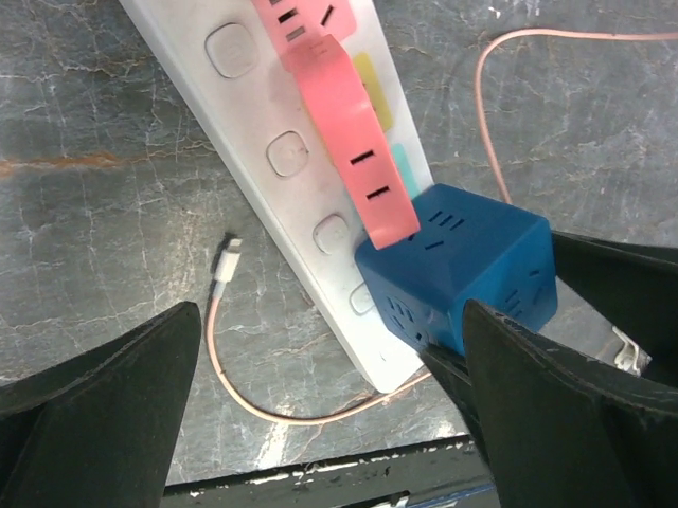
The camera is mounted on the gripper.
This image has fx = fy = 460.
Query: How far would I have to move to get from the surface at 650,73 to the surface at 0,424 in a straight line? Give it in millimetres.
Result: About 419 mm, straight-line.
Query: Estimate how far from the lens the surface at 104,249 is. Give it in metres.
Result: Approximately 0.183 m.
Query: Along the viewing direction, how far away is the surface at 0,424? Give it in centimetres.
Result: It's 6.0 cm away.
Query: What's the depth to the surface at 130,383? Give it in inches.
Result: Close to 3.8 in.
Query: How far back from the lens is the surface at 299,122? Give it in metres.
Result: It's 0.173 m away.
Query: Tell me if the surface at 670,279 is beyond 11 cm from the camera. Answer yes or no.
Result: Yes.
